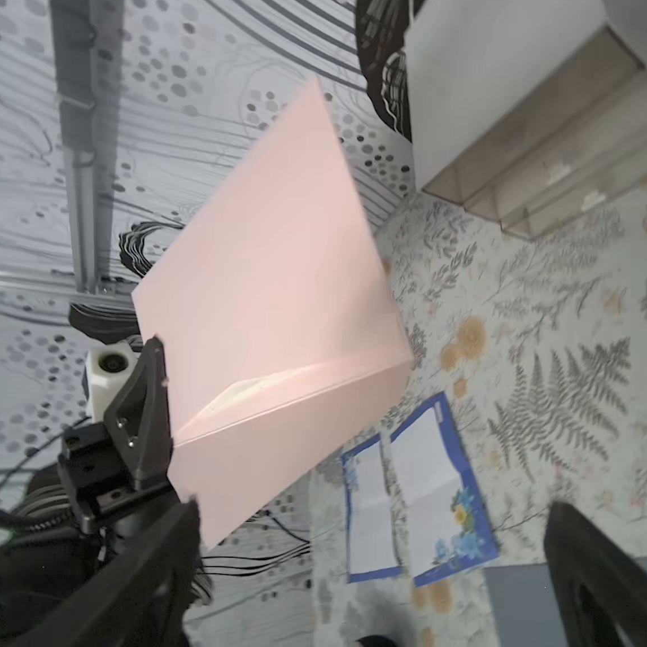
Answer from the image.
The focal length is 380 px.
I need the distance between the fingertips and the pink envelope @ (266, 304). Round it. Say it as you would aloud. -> Four inches
